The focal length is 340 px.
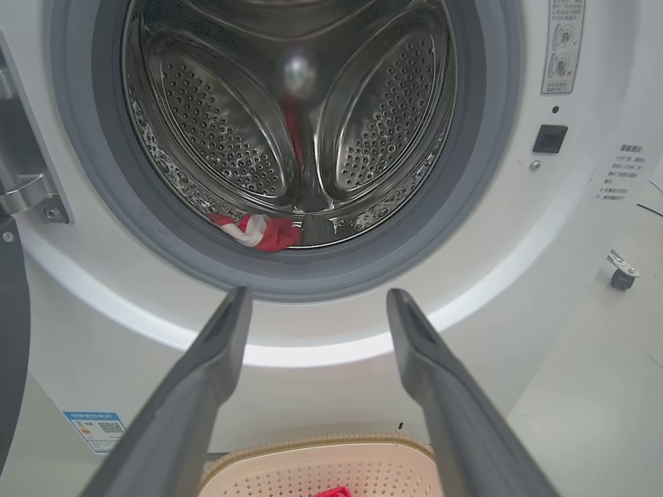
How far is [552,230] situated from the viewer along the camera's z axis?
0.914ft

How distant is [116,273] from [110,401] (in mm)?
178

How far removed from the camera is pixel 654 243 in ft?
3.491

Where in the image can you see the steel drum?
(305, 175)

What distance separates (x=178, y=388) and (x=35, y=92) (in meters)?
0.255

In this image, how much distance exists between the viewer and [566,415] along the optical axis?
21.87 inches

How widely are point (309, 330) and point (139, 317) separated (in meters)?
0.163

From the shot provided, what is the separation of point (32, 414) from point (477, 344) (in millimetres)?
635

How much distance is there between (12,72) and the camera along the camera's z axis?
7.85 inches

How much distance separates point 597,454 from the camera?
1.645 ft

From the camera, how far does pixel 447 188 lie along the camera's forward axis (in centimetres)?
27.3

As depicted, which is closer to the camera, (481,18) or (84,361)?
(481,18)

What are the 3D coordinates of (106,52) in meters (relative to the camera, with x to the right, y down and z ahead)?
(-0.149, -0.130, 0.213)

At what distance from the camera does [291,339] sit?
0.352 meters

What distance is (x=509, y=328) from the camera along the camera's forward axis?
0.340 meters

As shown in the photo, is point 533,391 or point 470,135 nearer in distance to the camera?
point 470,135

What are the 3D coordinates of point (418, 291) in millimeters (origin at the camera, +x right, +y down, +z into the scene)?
(83, 43, 328)
